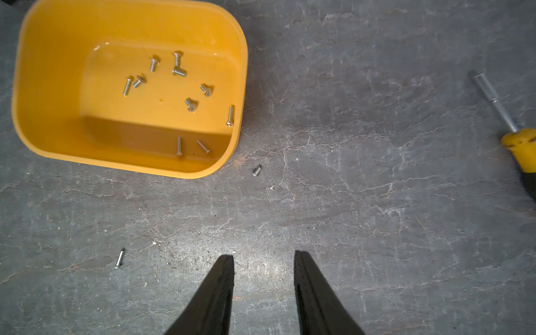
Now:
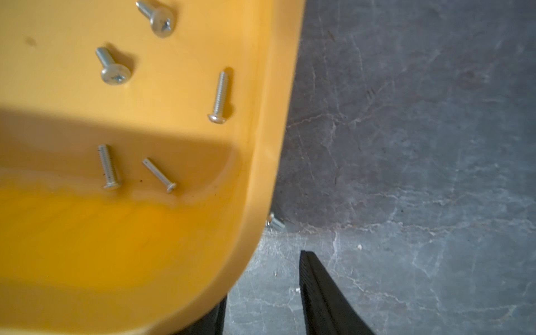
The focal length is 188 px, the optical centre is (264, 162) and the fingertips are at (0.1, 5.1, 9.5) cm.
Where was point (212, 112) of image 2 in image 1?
[227, 121]
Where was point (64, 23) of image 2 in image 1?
[170, 92]
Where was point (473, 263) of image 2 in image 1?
[358, 160]
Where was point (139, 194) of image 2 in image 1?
[191, 158]
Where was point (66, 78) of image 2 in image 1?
[169, 111]
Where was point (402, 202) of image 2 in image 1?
[311, 133]
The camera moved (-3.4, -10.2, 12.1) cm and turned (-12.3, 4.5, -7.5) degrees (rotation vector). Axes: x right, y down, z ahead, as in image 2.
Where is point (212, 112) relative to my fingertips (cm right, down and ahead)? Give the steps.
Same point in image 1: (227, 121)
Lens distortion: small, but non-square pixels can throw off triangulation
Estimated depth ~ 9.8 cm
Right of the camera ~ -2.7 cm
Down from the camera ~ -2.4 cm
From the fingertips = (right, down, depth) - fingertips = (-2.7, -2.4, 9.8) - (0.1, 5.1, 9.5) = (-2.8, -7.5, 0.3) cm
If I closed now, would that point be between the fingertips? no
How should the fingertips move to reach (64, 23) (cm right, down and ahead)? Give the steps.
Same point in image 1: (170, 92)
Lens distortion: small
Corrected for the turn = (170, 92) rotated by (12.3, -4.5, 7.5) degrees = (152, 21)
Disparity in x = 152 - 64 = 88 px
Pixels from centre = 152 - 264 = -112 px
Depth = (focal length * move right - pixels from centre * move ahead) / disparity = (188 * (-3.4) - (-112) * 12.1) / 88 = (-639.2 - (-1355.2)) / 88 = 716 / 88 = 8.1 cm
Right of the camera ~ -8.6 cm
Down from the camera ~ -5.6 cm
From the fingertips = (right, down, depth) - fingertips = (-8.6, -5.6, 8.1) - (0.1, 5.1, 9.5) = (-8.7, -10.7, -1.4) cm
If I closed now, would that point be between the fingertips? no
